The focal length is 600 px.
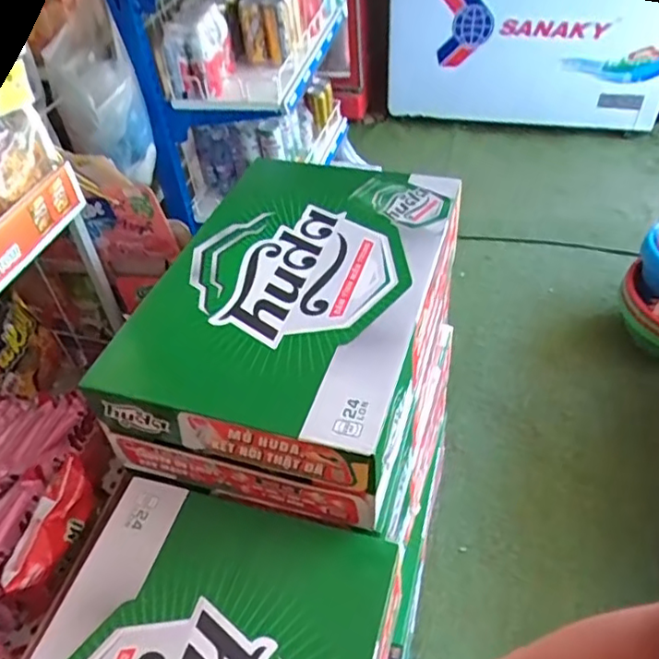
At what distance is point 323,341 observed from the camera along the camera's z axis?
0.548 meters

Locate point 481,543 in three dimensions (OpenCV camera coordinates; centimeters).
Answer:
(37.6, 52.8, 149.2)

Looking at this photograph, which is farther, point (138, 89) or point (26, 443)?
point (138, 89)

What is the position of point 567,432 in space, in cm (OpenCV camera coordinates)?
(66.4, 28.8, 168.6)

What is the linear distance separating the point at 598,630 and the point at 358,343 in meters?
0.278

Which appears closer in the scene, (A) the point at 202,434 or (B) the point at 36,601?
(A) the point at 202,434

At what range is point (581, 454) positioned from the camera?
5.432 feet

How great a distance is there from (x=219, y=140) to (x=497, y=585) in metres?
1.258

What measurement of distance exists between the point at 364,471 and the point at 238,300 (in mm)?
212

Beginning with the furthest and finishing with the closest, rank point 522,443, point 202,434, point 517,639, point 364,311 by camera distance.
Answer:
point 522,443 > point 517,639 > point 364,311 > point 202,434

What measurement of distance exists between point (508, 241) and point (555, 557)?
42.59 inches

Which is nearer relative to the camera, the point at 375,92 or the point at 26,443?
the point at 26,443

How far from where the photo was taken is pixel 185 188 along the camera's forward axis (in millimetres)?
1441

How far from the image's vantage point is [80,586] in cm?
51.6

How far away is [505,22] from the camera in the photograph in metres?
1.601

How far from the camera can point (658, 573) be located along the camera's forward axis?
1421 millimetres

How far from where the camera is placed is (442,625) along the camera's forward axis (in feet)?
4.525

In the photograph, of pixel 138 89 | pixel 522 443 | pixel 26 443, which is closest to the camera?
pixel 26 443

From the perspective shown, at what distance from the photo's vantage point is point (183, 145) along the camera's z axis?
147.7 centimetres

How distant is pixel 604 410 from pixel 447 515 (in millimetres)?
594

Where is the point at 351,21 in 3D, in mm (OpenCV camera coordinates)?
(76, -1083, 2121)

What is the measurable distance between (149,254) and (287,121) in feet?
2.472

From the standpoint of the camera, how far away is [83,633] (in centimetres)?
49.3
